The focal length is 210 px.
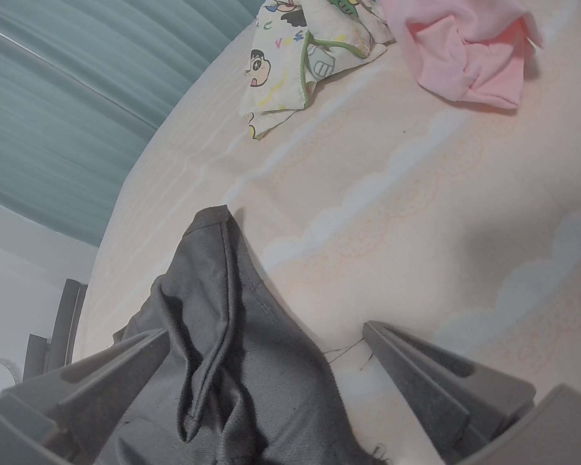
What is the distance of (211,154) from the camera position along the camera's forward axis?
9.70 inches

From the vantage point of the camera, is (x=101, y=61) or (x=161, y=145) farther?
(x=101, y=61)

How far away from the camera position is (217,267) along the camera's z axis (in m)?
0.125

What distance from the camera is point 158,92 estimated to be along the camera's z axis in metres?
1.074

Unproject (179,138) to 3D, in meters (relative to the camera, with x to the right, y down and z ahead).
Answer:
(-0.246, -0.213, 0.416)

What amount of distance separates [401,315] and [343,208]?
0.185 ft

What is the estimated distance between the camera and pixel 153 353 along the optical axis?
6.8cm

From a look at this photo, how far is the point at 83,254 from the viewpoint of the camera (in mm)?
1638

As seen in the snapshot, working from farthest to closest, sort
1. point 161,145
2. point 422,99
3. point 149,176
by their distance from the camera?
point 161,145 → point 149,176 → point 422,99

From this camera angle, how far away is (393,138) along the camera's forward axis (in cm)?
10.4

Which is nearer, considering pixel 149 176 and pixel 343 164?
pixel 343 164

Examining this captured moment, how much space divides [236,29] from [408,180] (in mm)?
1542

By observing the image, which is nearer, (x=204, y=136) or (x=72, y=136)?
(x=204, y=136)

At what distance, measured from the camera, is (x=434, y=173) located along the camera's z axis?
86 millimetres

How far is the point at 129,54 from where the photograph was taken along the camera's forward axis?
81.7 centimetres

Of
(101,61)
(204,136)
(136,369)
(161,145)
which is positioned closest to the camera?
(136,369)

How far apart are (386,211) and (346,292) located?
41mm

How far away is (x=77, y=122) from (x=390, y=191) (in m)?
1.935

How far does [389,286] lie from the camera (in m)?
0.083

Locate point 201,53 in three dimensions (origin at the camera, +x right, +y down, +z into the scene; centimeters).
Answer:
(-52.0, -112.0, 99.8)

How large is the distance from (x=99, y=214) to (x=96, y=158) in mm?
684

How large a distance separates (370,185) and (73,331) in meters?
2.459

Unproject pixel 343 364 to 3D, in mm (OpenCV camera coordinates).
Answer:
(23, 54, 80)
